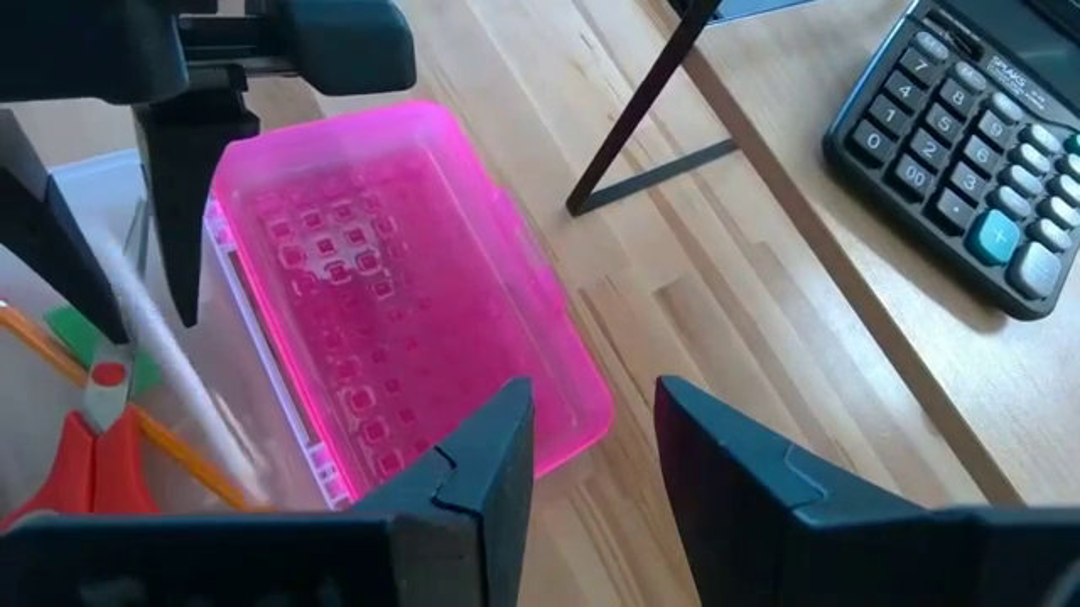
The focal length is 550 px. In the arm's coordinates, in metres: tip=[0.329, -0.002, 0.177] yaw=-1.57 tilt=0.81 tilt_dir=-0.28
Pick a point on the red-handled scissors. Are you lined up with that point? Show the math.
Red-handled scissors: pixel (95, 483)
Spot straight below the gripper: (466, 487)
Error right in the picture ≈ -0.153 m
Error up in the picture ≈ -0.005 m
Picture right, in the arm's axes = (cos(yaw), sin(yaw)) = (cos(-1.57), sin(-1.57)) = (0.001, -1.000)
Picture up, in the arm's axes = (-sin(yaw), cos(yaw)) = (1.000, 0.001)
Move = error right × picture right + error up × picture up = -0.153 × (0.001, -1.000) + (-0.005) × (1.000, 0.001) = (-0.005, 0.153) m
Target = tip + move = (0.329, -0.002) + (-0.005, 0.153) = (0.324, 0.151) m
Distance to move = √((-0.005)² + 0.153²) = 0.153 m
Lined up (within 0.02 m)? 0.153 ≥ 0.02, so no
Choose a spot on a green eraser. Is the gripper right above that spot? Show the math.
Green eraser: pixel (144, 371)
Spot straight below the gripper: (466, 487)
Error right in the picture ≈ -0.149 m
Error up in the picture ≈ 0.043 m
Picture right, in the arm's axes = (cos(yaw), sin(yaw)) = (cos(-1.57), sin(-1.57)) = (0.001, -1.000)
Picture up, in the arm's axes = (-sin(yaw), cos(yaw)) = (1.000, 0.001)
Move = error right × picture right + error up × picture up = -0.149 × (0.001, -1.000) + 0.043 × (1.000, 0.001) = (0.043, 0.149) m
Target = tip + move = (0.329, -0.002) + (0.043, 0.149) = (0.372, 0.147) m
Distance to move = √(0.043² + 0.149²) = 0.155 m
Lined up (within 0.02 m)? 0.155 ≥ 0.02, so no
